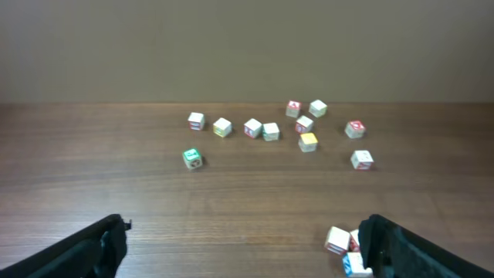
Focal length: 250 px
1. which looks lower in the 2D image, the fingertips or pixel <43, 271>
Pixel <43, 271>.
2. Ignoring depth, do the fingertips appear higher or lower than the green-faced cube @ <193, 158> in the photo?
Lower.
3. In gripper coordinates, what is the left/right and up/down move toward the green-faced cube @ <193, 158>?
11.2 cm left and 19.2 cm down.
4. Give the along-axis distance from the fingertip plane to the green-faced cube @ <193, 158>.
37.7 cm.
